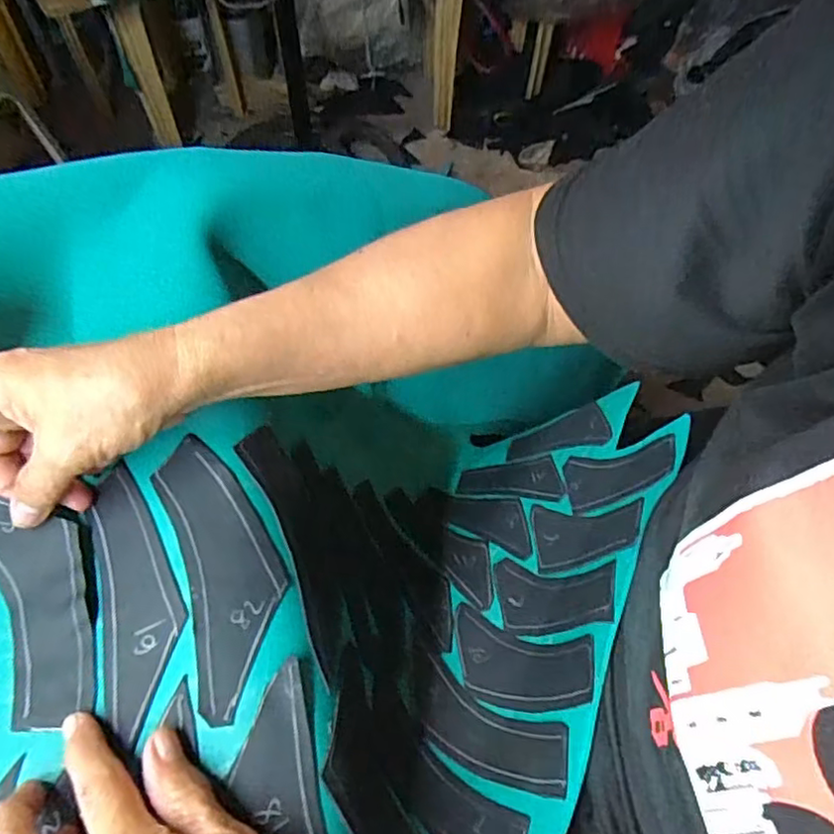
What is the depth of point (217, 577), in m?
0.315
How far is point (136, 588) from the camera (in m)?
0.313
